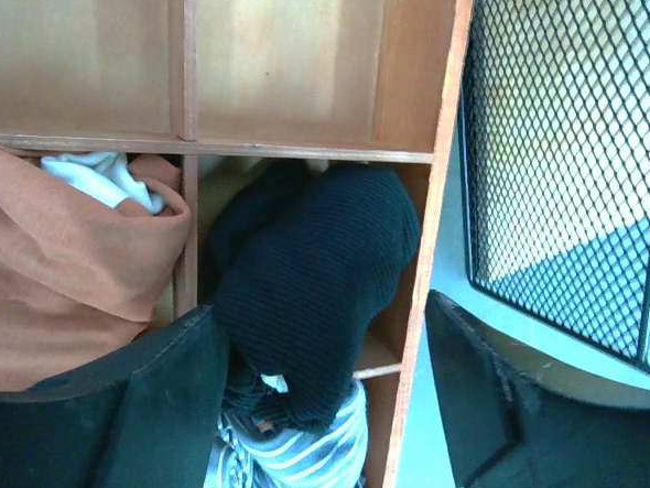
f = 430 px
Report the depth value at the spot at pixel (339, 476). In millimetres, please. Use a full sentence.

The estimated depth of the spot at pixel (339, 476) from the camera is 158 millimetres.

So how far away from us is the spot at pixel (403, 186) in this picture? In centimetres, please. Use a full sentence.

The range from the camera to the spot at pixel (403, 186) is 14.8 centimetres.

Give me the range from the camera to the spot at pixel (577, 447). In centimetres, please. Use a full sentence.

Measured from the camera, the spot at pixel (577, 447) is 5.6 centimetres away.

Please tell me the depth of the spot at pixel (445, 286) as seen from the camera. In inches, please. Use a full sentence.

The spot at pixel (445, 286) has a depth from the camera of 9.2 inches.

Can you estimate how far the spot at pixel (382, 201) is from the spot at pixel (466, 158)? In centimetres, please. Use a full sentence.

The spot at pixel (382, 201) lies at a distance from the spot at pixel (466, 158) of about 9.3 centimetres.

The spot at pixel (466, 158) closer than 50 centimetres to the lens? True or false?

true

